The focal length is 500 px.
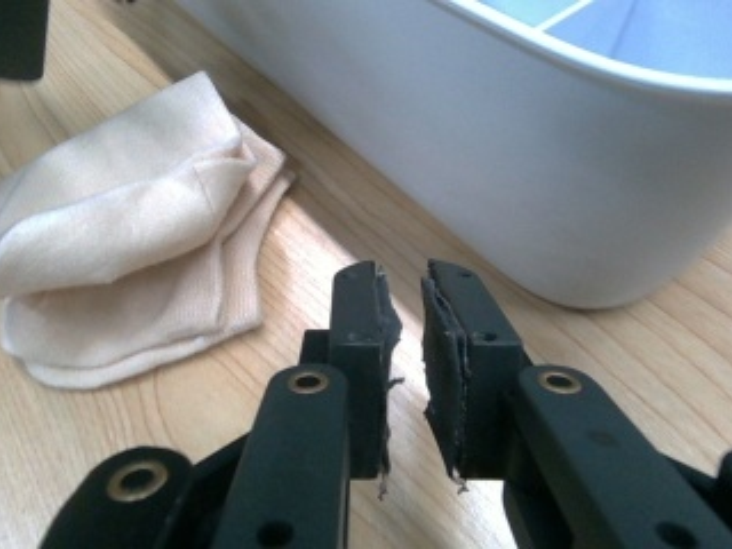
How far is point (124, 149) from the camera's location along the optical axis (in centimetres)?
15.7

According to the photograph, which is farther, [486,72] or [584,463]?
[486,72]

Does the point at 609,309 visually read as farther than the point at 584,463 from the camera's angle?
Yes

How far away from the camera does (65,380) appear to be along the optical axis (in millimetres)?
141

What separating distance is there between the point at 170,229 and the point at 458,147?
78 millimetres

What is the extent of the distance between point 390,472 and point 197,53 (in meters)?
0.202

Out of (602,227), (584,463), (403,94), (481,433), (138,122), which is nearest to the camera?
(584,463)

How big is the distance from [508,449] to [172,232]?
3.96 inches

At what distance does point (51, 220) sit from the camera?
0.123 m

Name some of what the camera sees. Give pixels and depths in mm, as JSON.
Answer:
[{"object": "cloth", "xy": [124, 216], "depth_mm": 128}]

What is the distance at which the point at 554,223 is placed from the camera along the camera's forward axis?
11.0 centimetres

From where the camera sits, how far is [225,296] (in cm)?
14.7

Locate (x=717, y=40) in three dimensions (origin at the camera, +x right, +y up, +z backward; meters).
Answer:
(0.093, 0.062, -0.132)

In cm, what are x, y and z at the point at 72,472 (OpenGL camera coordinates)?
(-7.7, -5.2, -12.9)

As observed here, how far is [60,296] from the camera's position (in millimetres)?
142

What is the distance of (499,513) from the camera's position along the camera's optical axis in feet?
0.379

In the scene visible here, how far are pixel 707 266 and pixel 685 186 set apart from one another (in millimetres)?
72

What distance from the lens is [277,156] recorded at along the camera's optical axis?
17.8 centimetres
